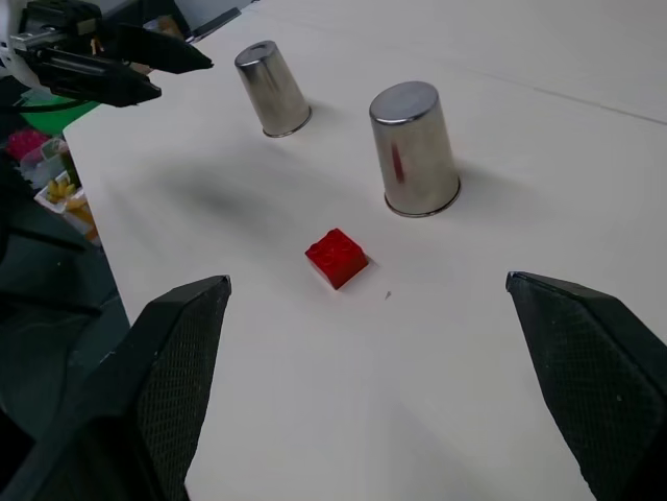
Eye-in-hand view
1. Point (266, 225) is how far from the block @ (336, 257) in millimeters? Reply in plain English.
Straight line: 91 millimeters.
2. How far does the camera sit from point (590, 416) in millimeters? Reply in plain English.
Maybe 70 millimeters.
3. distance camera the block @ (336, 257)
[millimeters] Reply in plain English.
Looks like 273 millimeters.
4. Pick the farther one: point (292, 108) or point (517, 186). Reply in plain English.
Point (292, 108) is further.
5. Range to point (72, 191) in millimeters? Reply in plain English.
1461 millimeters or so.
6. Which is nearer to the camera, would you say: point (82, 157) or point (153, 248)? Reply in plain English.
Point (153, 248) is closest.
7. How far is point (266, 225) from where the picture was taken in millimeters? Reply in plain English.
Roughly 340 millimeters from the viewpoint.
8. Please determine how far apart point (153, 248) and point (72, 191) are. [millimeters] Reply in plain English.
approx 1341 millimeters
